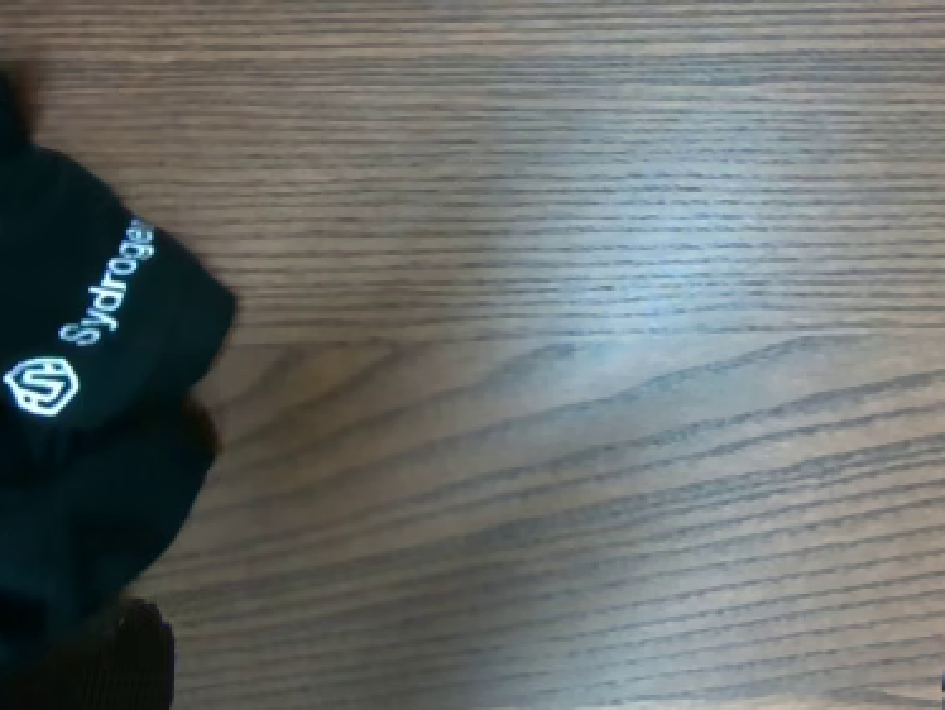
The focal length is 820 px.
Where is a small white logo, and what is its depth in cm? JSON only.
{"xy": [44, 382], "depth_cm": 21.4}
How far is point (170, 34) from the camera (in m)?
0.252
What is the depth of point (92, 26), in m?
0.250
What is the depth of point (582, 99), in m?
0.261
